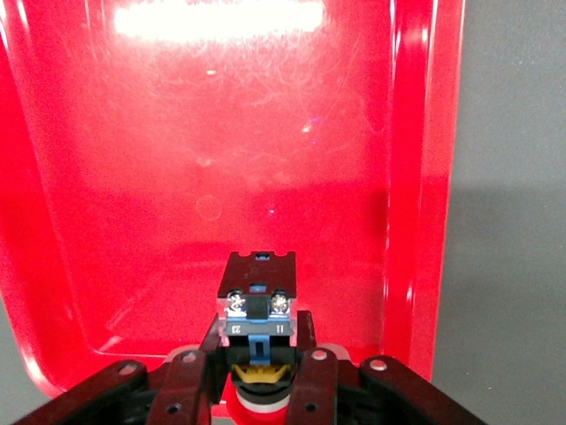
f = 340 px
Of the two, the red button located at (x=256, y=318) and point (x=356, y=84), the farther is point (x=356, y=84).
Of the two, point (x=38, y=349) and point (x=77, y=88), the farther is point (x=38, y=349).
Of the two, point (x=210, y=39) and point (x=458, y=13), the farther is point (x=210, y=39).
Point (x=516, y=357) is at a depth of 22.3 cm.
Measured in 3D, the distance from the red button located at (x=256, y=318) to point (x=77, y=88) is 17.4 cm.
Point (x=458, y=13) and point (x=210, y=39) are 12.1 cm apart.
